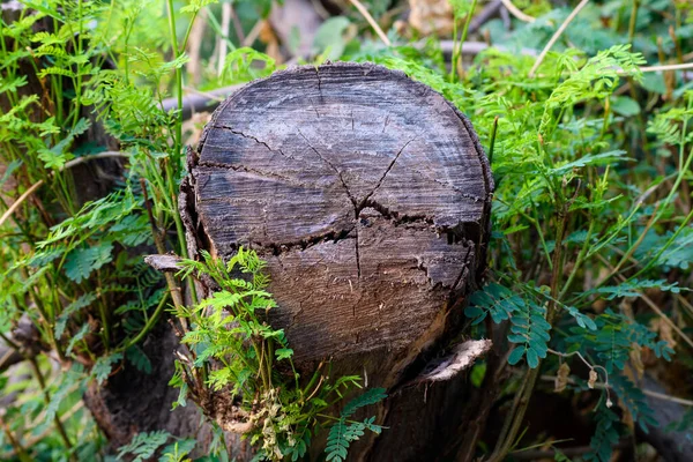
For the fern stem at 47,402, the width is 0.3 centimetres.
Of the two, the fern stem at 47,402 and the green fern leaf at 87,261, the farther is the fern stem.
A grasp on the dry stick at 161,248 requires a jaw opening of about 0.5 centimetres.
In this image, the depth of the dry stick at 161,248 is roughly 58.6 centimetres.
